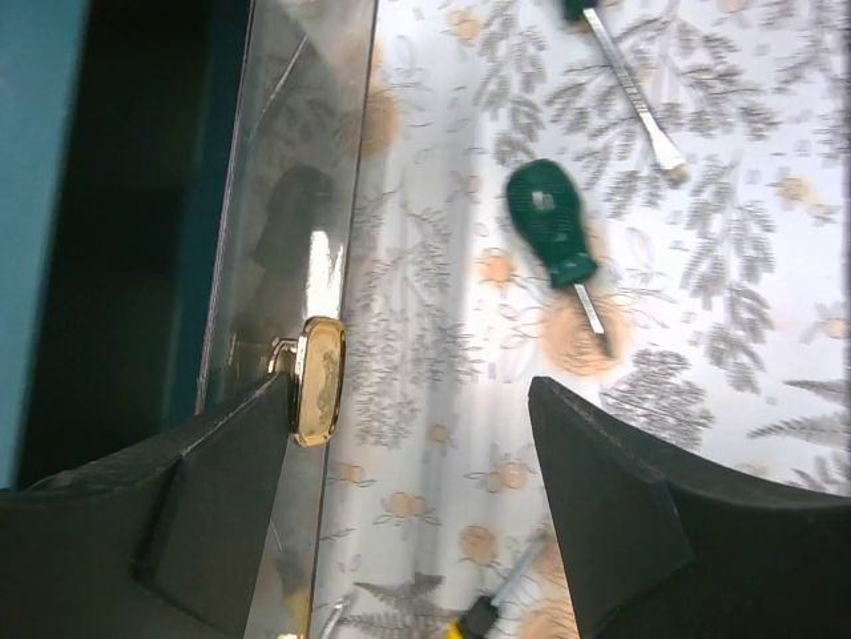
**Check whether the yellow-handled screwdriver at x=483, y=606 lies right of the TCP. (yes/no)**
Yes

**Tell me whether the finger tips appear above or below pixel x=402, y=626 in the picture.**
Above

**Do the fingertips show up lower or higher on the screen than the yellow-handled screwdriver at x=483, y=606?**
Higher

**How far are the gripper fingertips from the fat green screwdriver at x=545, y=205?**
12.7 centimeters

